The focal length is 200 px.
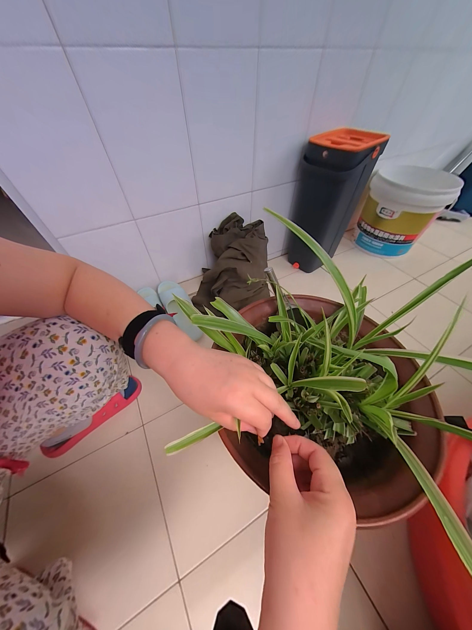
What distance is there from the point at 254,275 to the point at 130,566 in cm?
77.3

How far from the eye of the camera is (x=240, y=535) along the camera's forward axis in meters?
0.41

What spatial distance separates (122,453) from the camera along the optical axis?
0.51m

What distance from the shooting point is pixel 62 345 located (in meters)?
0.25

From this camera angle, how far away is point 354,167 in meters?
0.58

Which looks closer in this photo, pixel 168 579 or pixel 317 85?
pixel 168 579

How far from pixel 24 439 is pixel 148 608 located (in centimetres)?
40.6

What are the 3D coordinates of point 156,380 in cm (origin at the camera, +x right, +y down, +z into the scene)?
(-24.6, 20.5, 62.0)

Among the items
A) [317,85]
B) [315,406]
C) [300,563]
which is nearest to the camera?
[300,563]

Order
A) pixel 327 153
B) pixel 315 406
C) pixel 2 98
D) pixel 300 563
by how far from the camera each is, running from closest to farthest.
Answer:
pixel 300 563
pixel 315 406
pixel 2 98
pixel 327 153

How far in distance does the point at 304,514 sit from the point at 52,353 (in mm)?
317

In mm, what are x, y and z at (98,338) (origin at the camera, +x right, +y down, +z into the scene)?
(-195, 33, 282)

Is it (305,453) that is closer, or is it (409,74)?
(305,453)

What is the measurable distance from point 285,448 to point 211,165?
1.33 m

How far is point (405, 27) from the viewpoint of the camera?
65.7 centimetres

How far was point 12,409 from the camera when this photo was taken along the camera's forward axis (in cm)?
25.6

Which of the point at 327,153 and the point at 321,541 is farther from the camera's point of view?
the point at 327,153

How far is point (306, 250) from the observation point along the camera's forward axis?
3.092ft

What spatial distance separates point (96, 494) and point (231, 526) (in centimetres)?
31.4

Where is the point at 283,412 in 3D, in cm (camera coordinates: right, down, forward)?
(5.2, 10.5, 21.4)

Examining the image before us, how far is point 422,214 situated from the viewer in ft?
2.68

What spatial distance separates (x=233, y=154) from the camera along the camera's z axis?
3.288 ft

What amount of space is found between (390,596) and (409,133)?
62.75 inches
